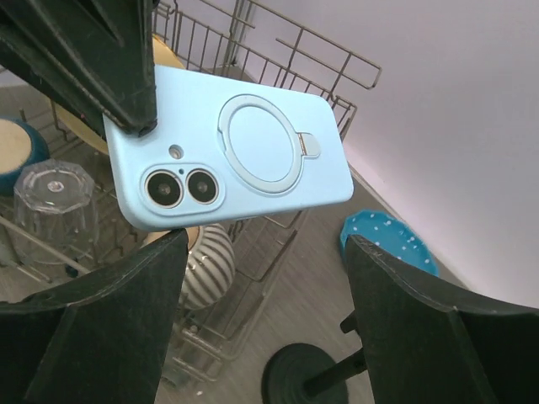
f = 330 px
### whats the distance to the phone stand at (307, 380) from the gripper fingers
Answer in centimeters. Round it.
31

